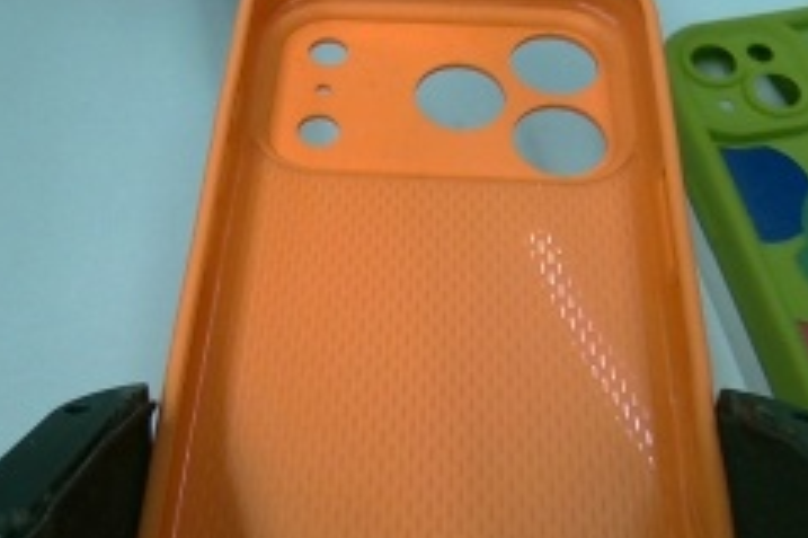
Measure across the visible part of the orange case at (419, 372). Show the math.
Actual size ≈ 6.4 cm
Edges: (170, 372), (708, 372)
Size in pixels = 708 − 170 = 538 px
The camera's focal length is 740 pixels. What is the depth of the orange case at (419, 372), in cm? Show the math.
Depth = focal length × actual size / size in pixels = 740 × 6.4 / 538 = 8.8 cm
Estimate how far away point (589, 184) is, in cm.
10.8
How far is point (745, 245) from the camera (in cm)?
17.6
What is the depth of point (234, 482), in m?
0.088
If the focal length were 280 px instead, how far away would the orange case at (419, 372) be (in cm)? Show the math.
Depth = focal length × actual size / size in pixels = 280 × 6.4 / 538 = 3.3 cm
